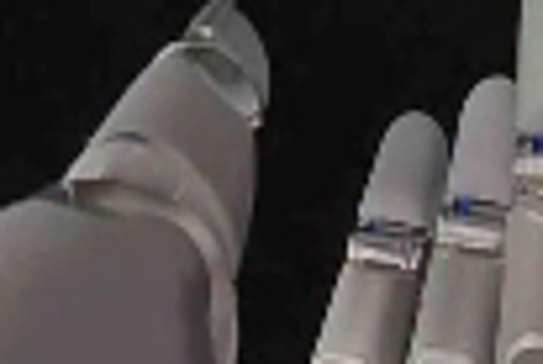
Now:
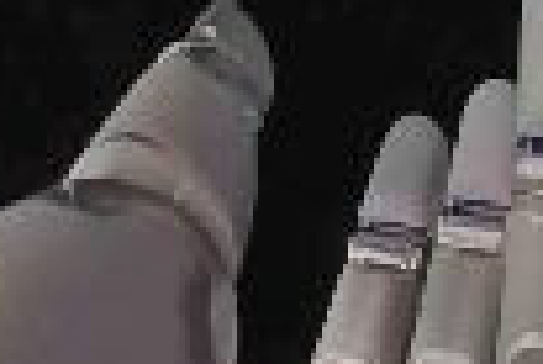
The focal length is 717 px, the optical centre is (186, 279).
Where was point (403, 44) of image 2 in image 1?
[416, 29]
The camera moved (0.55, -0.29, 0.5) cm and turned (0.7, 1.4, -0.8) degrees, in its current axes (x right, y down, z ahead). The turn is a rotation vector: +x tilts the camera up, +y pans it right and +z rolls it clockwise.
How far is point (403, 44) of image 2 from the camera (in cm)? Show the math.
In image 1: (416, 29)
Lens distortion: too large to triangulate
Depth by eye ~ 64.8 cm
